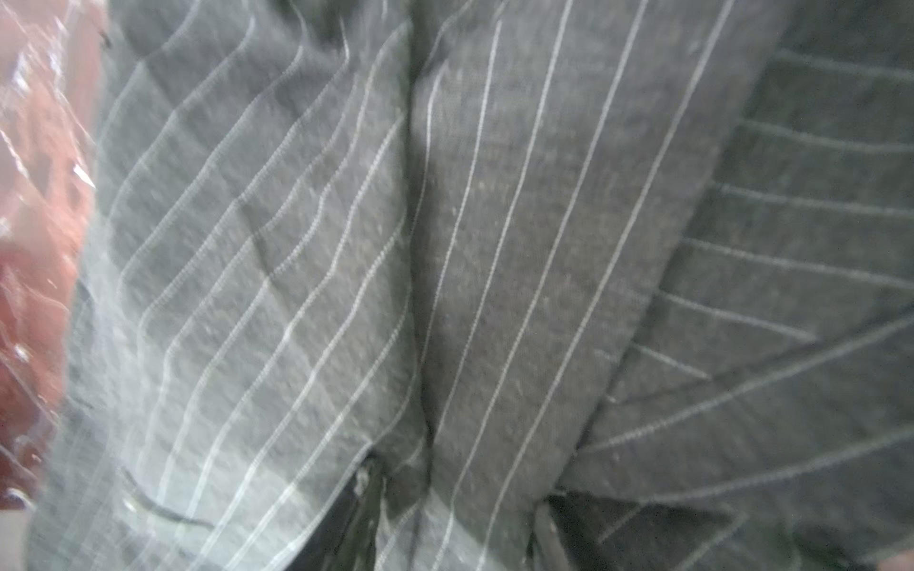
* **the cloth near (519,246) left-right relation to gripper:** right
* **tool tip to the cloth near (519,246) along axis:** 0.6 inches
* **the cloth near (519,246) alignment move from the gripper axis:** 0.8 inches to the right, 2.4 inches up
